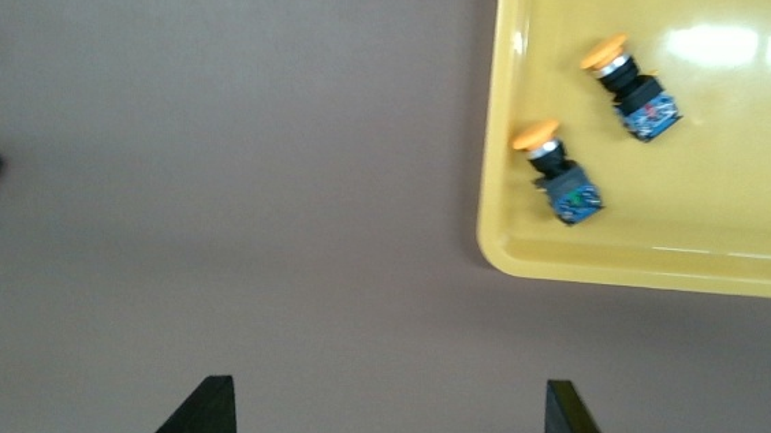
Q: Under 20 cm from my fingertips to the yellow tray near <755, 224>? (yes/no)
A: No.
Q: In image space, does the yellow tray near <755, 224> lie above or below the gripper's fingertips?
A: Above.
